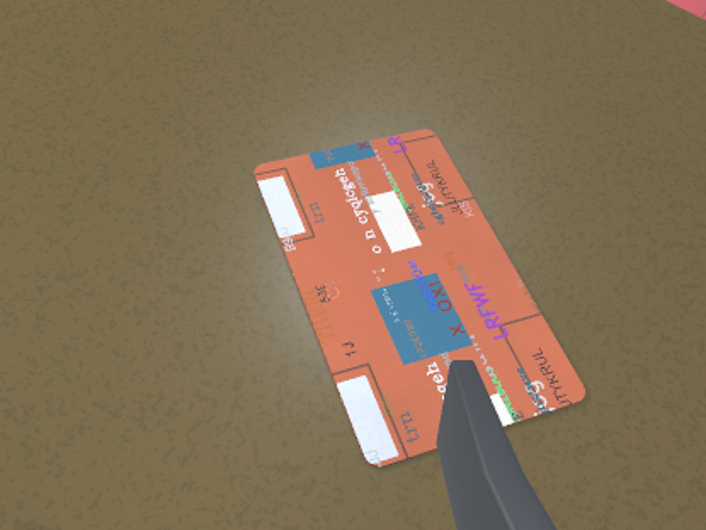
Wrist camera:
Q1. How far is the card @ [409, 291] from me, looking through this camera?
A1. around 173 mm

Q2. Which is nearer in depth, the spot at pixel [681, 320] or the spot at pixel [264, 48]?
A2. the spot at pixel [681, 320]

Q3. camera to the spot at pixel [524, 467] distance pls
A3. around 154 mm

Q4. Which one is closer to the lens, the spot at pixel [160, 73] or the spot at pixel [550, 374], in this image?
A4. the spot at pixel [550, 374]

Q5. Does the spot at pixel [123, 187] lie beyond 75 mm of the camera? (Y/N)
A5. Y

